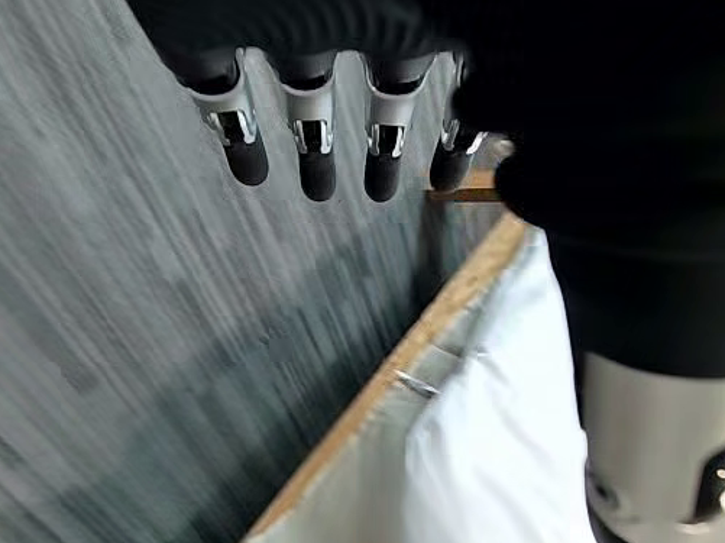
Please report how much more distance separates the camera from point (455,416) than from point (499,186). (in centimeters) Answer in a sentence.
The distance from the camera to point (455,416) minus the distance to point (499,186) comes out to 47.6 centimeters.

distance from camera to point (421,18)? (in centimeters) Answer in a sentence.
In this image, the depth of point (421,18) is roughly 6.6 centimeters.

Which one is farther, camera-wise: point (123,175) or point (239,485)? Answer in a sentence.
Comparing point (239,485) and point (123,175), the more distant object is point (239,485).

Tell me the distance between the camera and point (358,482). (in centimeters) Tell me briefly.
The camera depth at point (358,482) is 52.6 centimeters.

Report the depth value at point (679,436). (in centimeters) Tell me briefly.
Point (679,436) has a depth from the camera of 6.6 centimeters.

